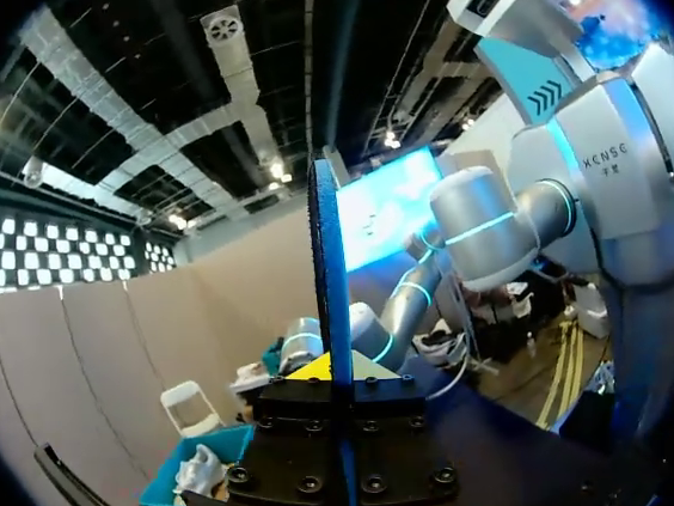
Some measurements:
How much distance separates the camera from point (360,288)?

Roughly 86.9 inches.

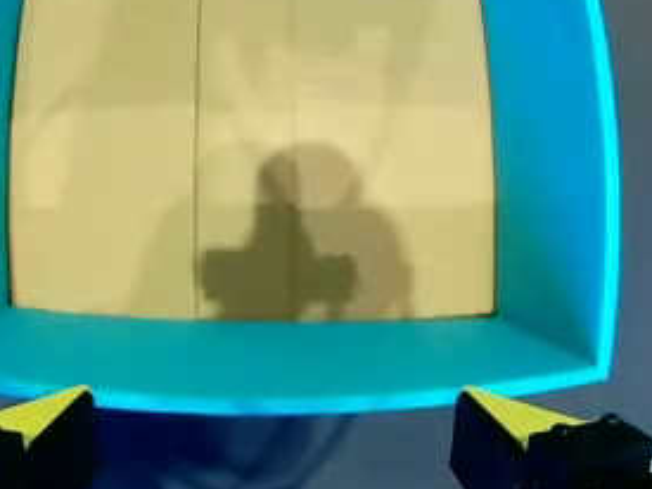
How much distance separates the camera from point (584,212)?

Roughly 9.4 inches.

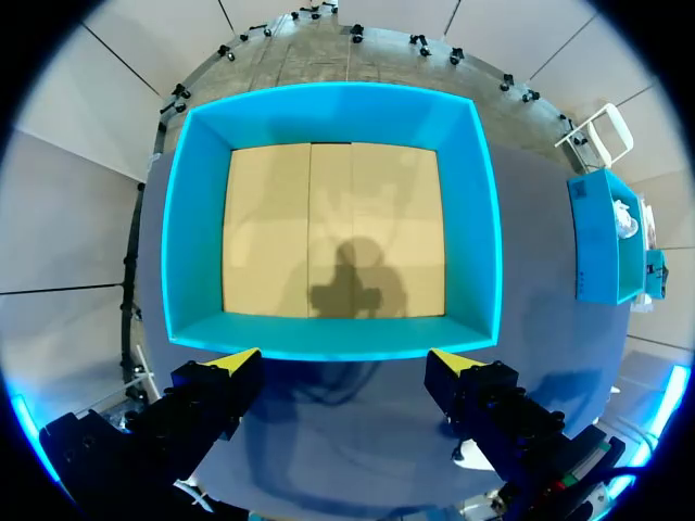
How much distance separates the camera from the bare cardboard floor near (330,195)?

Roughly 13.2 inches.

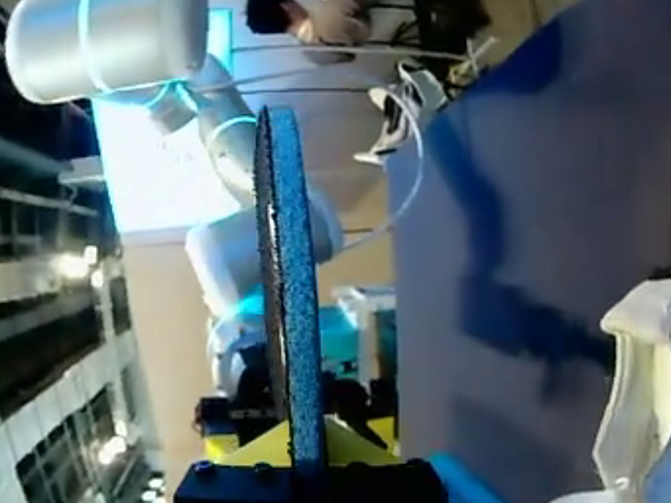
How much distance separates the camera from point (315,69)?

Roughly 81.0 inches.

